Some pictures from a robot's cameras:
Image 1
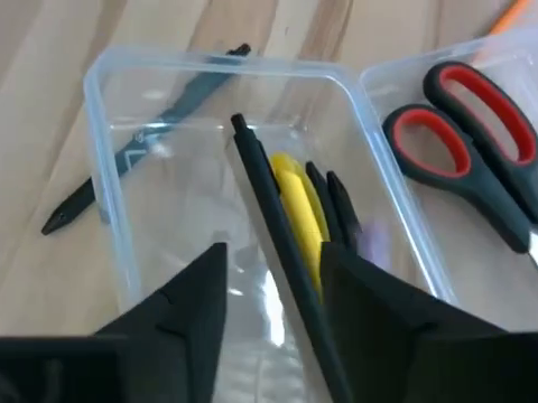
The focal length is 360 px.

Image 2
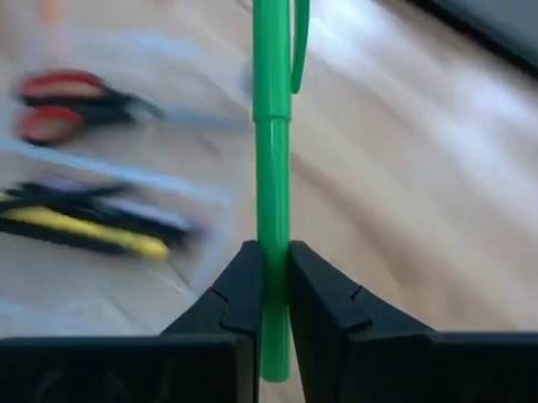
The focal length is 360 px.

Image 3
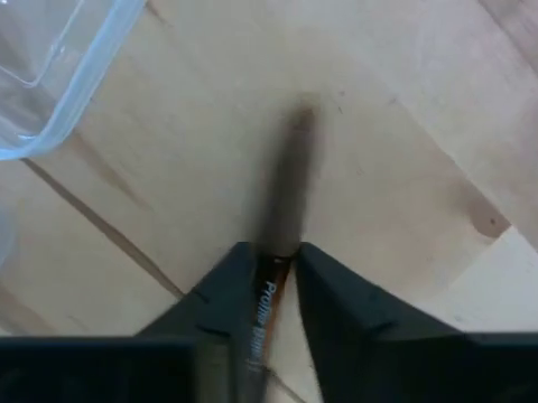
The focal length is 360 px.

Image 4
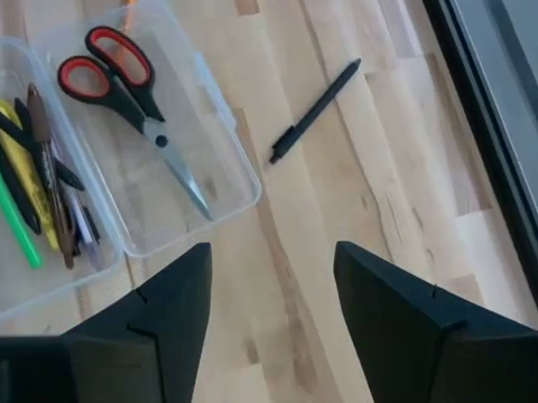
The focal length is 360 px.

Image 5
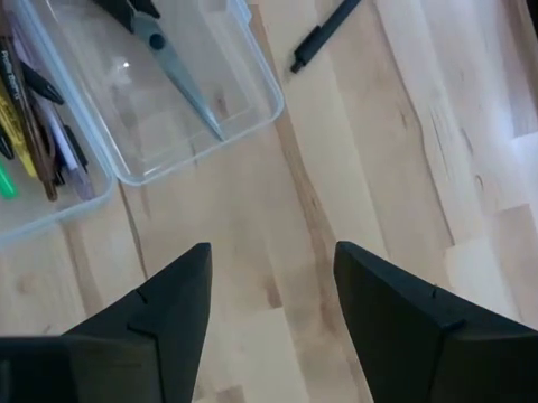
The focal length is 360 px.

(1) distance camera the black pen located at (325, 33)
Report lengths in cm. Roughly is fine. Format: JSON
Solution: {"estimate_cm": 28}
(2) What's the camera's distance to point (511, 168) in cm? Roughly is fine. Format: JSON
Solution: {"estimate_cm": 31}
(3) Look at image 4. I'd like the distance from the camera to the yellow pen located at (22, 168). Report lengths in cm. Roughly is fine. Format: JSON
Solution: {"estimate_cm": 27}
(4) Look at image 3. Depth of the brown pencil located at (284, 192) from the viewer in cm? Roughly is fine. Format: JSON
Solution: {"estimate_cm": 10}
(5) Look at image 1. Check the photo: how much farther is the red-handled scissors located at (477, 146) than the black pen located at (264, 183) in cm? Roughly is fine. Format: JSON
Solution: {"estimate_cm": 3}
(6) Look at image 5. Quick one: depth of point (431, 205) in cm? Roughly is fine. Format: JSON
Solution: {"estimate_cm": 30}
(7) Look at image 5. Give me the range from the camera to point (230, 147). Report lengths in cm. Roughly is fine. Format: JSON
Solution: {"estimate_cm": 27}
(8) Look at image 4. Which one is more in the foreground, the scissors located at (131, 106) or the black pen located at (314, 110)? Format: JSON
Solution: {"estimate": "scissors"}
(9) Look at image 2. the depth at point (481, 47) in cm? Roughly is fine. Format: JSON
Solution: {"estimate_cm": 38}
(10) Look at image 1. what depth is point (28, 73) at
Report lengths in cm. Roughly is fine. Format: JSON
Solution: {"estimate_cm": 19}
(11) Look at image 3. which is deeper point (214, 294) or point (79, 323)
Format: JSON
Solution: {"estimate": "point (79, 323)"}
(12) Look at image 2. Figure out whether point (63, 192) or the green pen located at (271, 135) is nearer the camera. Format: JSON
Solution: {"estimate": "green pen located at (271, 135)"}
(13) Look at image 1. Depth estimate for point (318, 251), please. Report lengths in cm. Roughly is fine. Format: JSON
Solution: {"estimate_cm": 16}
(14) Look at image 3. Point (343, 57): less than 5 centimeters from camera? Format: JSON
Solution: {"estimate": false}
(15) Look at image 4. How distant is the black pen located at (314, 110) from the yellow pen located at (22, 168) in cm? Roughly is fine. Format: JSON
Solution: {"estimate_cm": 26}
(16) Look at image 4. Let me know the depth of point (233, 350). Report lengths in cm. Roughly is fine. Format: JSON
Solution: {"estimate_cm": 30}
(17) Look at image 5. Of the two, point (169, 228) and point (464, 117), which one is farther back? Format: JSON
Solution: {"estimate": "point (464, 117)"}
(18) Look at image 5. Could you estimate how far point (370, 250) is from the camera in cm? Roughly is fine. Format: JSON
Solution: {"estimate_cm": 28}
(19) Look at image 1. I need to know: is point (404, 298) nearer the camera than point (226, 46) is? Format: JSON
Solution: {"estimate": true}
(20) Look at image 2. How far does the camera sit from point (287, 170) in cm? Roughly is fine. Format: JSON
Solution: {"estimate_cm": 11}
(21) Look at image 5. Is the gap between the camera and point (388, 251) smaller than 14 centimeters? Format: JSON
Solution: {"estimate": false}
